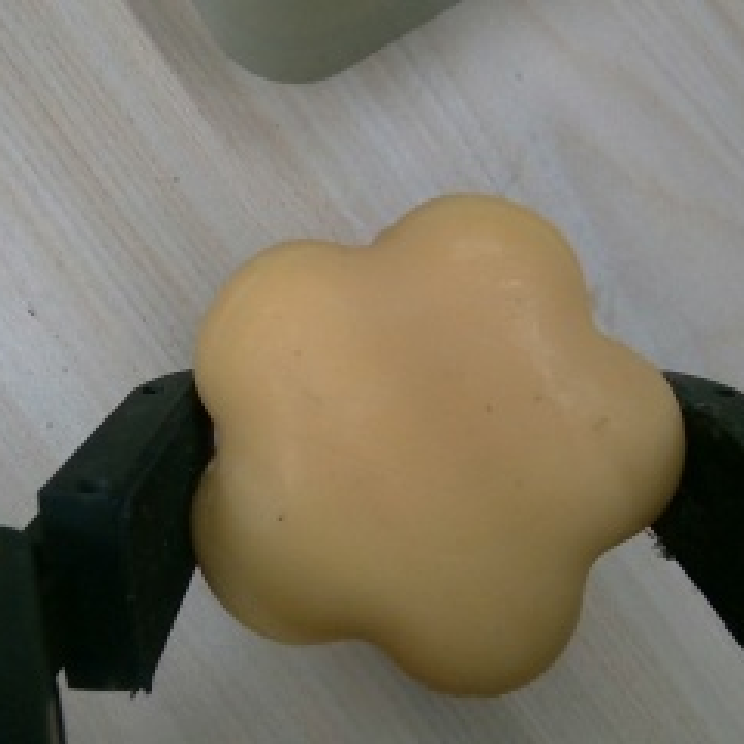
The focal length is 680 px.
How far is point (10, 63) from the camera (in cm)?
14.6
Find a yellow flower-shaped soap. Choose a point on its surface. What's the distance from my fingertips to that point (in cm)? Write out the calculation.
Where the fingertips would meet: pixel (421, 410), depth ~ 11.2 cm
Yellow flower-shaped soap: pixel (447, 432), depth ~ 7.5 cm
Forward = object depth - fingertip depth = 7.5 - 11.2 = -3.7 cm
Right of the fingertips ~ 0.0 cm
Down from the fingertips ~ 0.0 cm
Straight-line distance = sqrt(forward**2 + right**2 + down**2) = sqrt((-3.7)**2 + 0.0**2 + 0.0**2) = 3.7 cm
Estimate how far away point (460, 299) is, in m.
0.077
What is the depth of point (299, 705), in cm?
14.4
